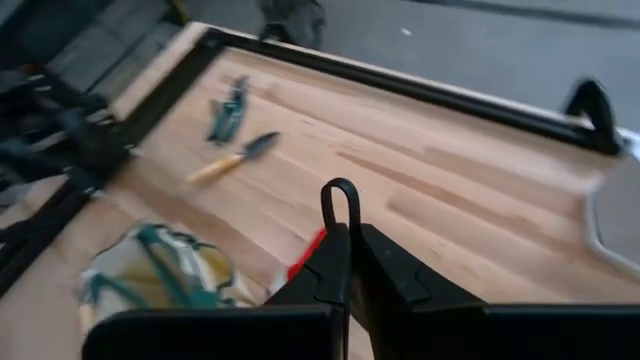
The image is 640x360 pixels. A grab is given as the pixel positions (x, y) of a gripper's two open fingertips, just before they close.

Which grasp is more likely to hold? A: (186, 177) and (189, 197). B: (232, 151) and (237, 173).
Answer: B

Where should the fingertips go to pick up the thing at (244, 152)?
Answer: [[227, 152], [234, 177]]

